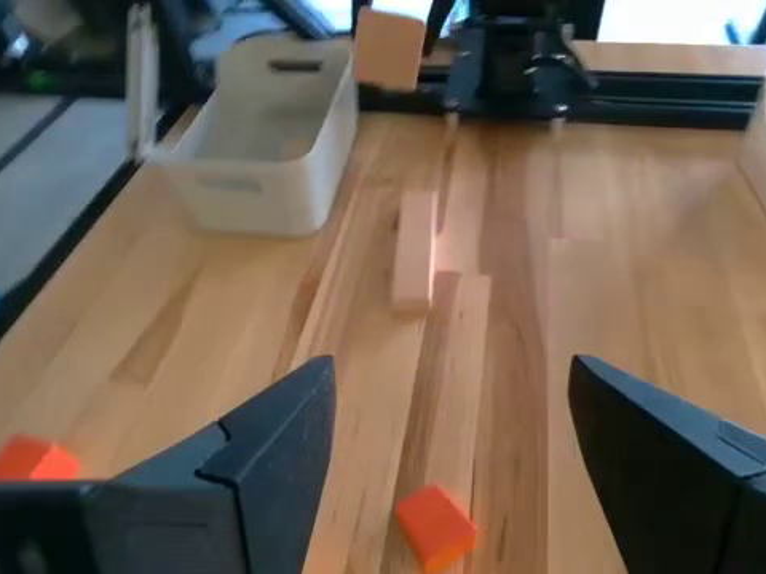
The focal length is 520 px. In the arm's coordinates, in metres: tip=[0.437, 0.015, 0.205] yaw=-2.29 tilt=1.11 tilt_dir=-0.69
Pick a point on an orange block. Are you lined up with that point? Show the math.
Orange block: at (439, 528)
Spot straight below the gripper: below the image
Gap right in the image ≈ -0.003 m
Gap up in the image ≈ 0.031 m
Image right, in the arm's axes = (cos(yaw), sin(yaw)) = (cos(-2.29), sin(-2.29)) = (-0.659, -0.752)
Image up, in the arm's axes = (-sin(yaw), cos(yaw)) = (0.752, -0.659)
Move = gap right * image right + gap up * image up = -0.003 * (-0.659, -0.752) + 0.031 * (0.752, -0.659) = (0.025, -0.018) m
Goal = tip + move = (0.437, 0.015) + (0.025, -0.018) = (0.462, -0.003) m
Length of the move = sqrt(0.025^2 + (-0.018)^2) = 0.031 m
Lined up (within 0.02 m)? 0.031 >= 0.02, so no
